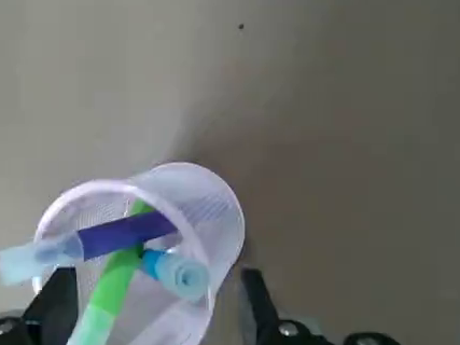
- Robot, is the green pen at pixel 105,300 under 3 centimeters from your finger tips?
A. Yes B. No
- B
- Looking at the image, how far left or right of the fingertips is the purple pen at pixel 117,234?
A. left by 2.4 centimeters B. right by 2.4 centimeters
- A
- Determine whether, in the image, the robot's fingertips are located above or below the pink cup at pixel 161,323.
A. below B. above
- B
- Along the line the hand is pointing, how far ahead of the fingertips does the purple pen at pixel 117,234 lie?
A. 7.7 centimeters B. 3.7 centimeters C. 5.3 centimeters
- C
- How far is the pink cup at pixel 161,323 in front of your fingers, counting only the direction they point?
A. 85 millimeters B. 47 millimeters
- B
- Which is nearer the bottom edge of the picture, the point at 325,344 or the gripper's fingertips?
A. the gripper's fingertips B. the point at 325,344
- B
